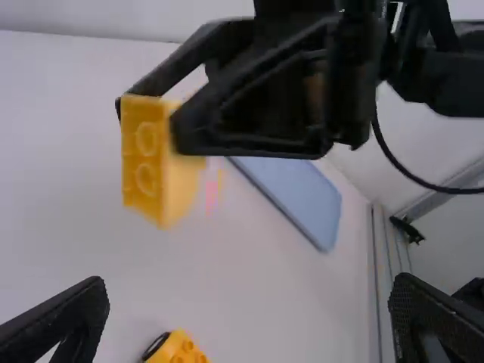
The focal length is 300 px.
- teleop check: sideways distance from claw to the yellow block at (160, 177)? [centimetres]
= left: 2.9
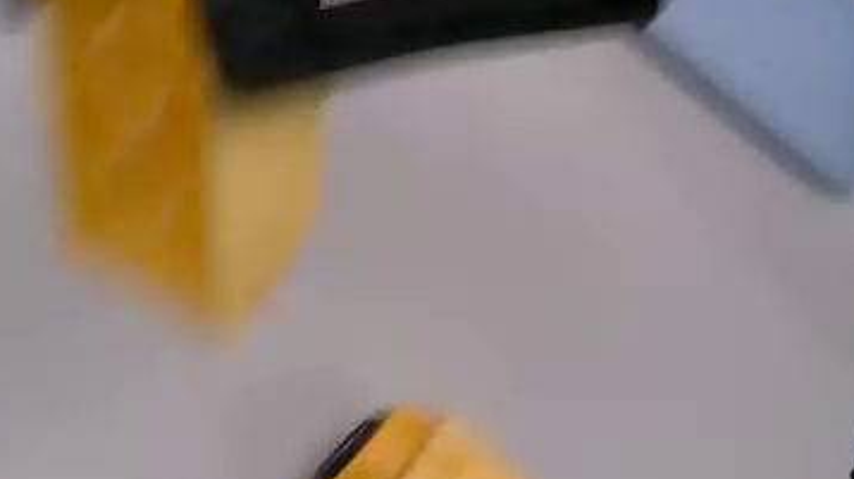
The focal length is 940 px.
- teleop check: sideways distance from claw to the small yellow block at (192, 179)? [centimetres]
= left: 2.8
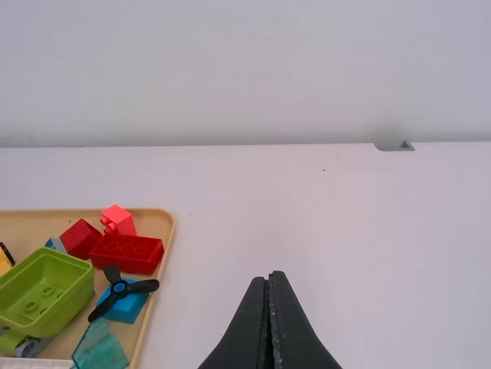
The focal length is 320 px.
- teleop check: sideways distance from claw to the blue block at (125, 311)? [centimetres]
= left: 12.3
